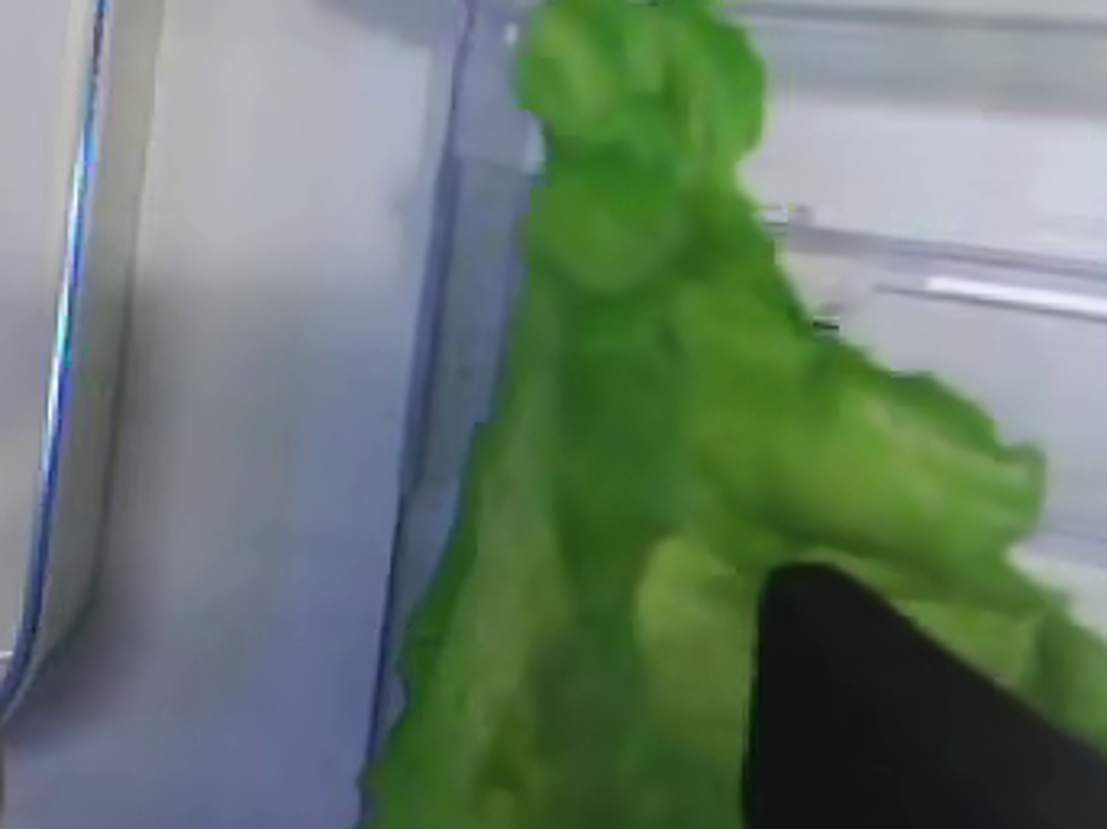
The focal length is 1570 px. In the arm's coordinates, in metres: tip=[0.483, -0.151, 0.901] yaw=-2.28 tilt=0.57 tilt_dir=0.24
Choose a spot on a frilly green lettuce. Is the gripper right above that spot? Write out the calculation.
Frilly green lettuce: at (666, 433)
Going straight down, the gripper lands at: (453, 604)
Error right in the image ≈ 0.020 m
Error up in the image ≈ 0.017 m
Image right, in the arm's axes = (cos(yaw), sin(yaw)) = (cos(-2.28), sin(-2.28)) = (-0.651, -0.759)
Image up, in the arm's axes = (-sin(yaw), cos(yaw)) = (0.759, -0.651)
Move = error right · image right + error up · image up = 0.020 · (-0.651, -0.759) + 0.017 · (0.759, -0.651) = (0.000, -0.026) m
Target = tip + move = (0.483, -0.151) + (0.000, -0.026) = (0.483, -0.177) m
Length of the move = √(0.000² + (-0.026)²) = 0.026 m
Lined up (within 0.02 m)? 0.026 ≥ 0.02, so no
